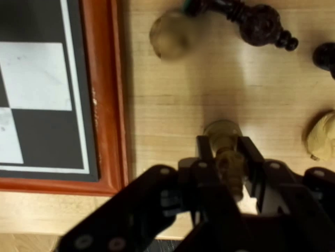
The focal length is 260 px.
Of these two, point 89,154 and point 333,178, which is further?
point 89,154

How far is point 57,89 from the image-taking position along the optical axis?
16.0 cm

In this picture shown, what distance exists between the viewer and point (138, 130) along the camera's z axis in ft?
0.590

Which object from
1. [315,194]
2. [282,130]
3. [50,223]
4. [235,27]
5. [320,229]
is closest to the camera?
[320,229]

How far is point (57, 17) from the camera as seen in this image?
0.146 meters

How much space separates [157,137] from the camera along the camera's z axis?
0.181 metres

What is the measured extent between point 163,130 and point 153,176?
66 mm

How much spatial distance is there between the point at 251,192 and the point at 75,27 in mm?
135

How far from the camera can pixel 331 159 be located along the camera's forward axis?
0.174 m

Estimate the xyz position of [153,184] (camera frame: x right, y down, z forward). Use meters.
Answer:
(-0.006, 0.025, 0.109)

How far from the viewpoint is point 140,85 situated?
168 millimetres

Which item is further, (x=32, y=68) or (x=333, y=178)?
(x=32, y=68)

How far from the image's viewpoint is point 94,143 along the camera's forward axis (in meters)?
0.169

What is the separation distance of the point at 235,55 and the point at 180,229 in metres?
0.144

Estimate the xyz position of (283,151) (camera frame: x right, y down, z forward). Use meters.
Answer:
(0.081, 0.018, 0.175)

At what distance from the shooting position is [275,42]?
0.142 m

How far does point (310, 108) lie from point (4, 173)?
0.698 feet

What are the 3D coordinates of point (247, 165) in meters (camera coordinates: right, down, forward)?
(0.045, 0.022, 0.141)

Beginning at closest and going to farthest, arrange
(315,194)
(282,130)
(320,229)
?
(320,229), (315,194), (282,130)

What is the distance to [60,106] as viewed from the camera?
16.3cm

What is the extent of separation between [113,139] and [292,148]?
122mm

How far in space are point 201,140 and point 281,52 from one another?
72 millimetres
